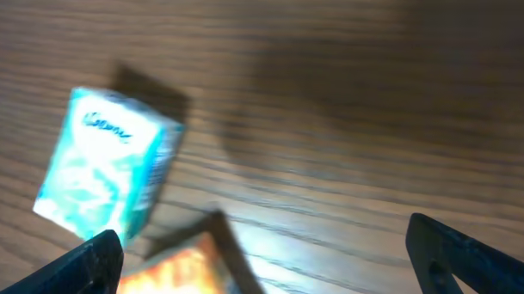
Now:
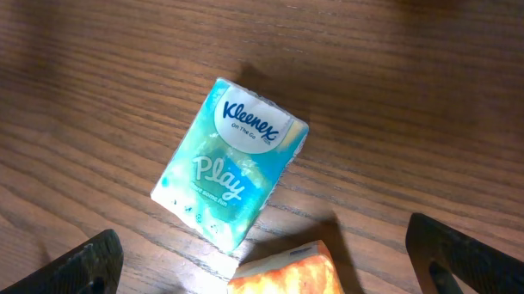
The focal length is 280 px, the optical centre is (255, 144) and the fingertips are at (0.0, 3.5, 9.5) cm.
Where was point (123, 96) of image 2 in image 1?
[17, 113]
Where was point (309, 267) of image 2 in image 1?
[179, 260]
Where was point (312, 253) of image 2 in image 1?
[185, 246]
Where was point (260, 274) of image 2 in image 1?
[140, 271]
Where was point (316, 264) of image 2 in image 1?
[185, 256]
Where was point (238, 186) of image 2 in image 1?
[106, 191]
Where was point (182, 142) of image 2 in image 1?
[52, 155]
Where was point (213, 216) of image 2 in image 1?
[89, 222]
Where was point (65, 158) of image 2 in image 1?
out of view
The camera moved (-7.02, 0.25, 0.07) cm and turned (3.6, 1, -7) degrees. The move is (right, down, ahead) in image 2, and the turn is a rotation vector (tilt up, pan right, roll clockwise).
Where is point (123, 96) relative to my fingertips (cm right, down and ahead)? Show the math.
In image 1: (17, 113)
Lens distortion: small
With the camera's turn undone = (17, 113) rotated by (-3.6, -1, 7) degrees = (15, 101)
Shift in x = 15 - 123 = -108 px
Pixels from centre = 15 - 255 = -240 px
Depth = (focal length * move right - pixels from centre * move ahead) / shift = (280 * (-7.02) - (-240) * 0.07) / (-108) = (-1965.6 - (-16.8)) / (-108) = -1948.8 / (-108) = 18.0 cm
Right of the camera = (x - centre x) * depth / focal length = (123 - 255) * 18.0 / 280 = -8.5 cm
Down from the camera = (y - centre y) * depth / focal length = (96 - 144) * 18.0 / 280 = -3.1 cm
Offset = (right, down, depth) - fingertips = (-8.5, -3.1, 18.0) - (0.0, 3.5, 9.5) = (-8.5, -6.6, 8.5) cm
Is that point where the fingertips would close? no
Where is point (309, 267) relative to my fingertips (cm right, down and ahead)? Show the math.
In image 1: (179, 260)
Lens distortion: small
With the camera's turn undone = (179, 260) rotated by (-3.6, -1, 7) degrees = (156, 271)
Shift in x = 156 - 309 = -153 px
Pixels from centre = 156 - 255 = -99 px
Depth = (focal length * move right - pixels from centre * move ahead) / shift = (280 * (-7.02) - (-99) * 0.07) / (-153) = (-1965.6 - (-6.93)) / (-153) = -1958.67 / (-153) = 12.8 cm
Right of the camera = (x - centre x) * depth / focal length = (309 - 255) * 12.8 / 280 = 2.5 cm
Down from the camera = (y - centre y) * depth / focal length = (267 - 144) * 12.8 / 280 = 5.6 cm
Offset = (right, down, depth) - fingertips = (2.5, 5.6, 12.8) - (0.0, 3.5, 9.5) = (2.5, 2.1, 3.3) cm
Is that point where the fingertips would close? no
